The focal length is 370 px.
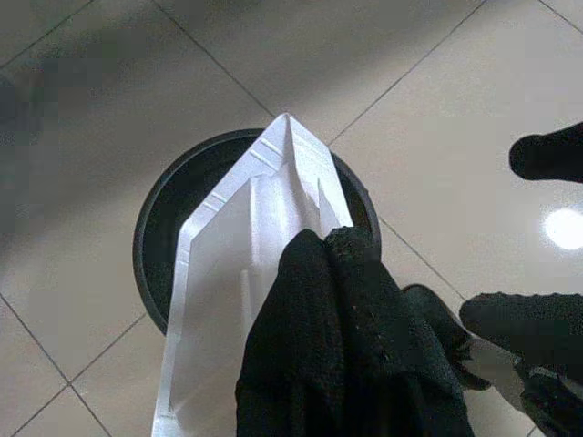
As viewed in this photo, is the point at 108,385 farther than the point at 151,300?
Yes

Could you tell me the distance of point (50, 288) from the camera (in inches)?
24.78

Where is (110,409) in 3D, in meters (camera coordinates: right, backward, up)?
(-0.296, -0.591, -0.309)

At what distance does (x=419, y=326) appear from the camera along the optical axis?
0.063 meters

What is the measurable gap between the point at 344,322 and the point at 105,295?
2.178 feet

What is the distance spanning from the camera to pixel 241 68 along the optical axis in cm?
72.3

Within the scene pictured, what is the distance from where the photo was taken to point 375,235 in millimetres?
392

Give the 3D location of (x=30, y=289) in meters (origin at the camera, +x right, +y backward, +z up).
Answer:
(-0.451, -0.629, -0.123)

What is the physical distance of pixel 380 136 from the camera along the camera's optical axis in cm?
69.8

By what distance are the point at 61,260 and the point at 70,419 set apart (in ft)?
0.840

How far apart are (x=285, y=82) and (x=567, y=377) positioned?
69.8 cm

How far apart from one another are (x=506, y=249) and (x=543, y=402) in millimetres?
647

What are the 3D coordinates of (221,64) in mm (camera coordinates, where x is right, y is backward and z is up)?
(-143, -724, 299)

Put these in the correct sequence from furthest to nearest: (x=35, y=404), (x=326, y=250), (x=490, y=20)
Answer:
(x=490, y=20)
(x=35, y=404)
(x=326, y=250)

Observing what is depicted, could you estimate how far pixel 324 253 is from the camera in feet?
0.264

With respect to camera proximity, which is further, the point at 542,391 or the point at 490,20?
the point at 490,20

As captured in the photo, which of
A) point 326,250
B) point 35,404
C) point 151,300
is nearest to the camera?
point 326,250

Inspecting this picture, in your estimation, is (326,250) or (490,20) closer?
(326,250)

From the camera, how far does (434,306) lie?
0.603 metres

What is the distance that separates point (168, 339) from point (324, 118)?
53.9 cm

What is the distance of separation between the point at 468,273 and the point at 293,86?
47.1 cm

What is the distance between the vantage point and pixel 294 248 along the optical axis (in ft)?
0.266

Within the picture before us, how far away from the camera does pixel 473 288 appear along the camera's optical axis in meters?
0.638
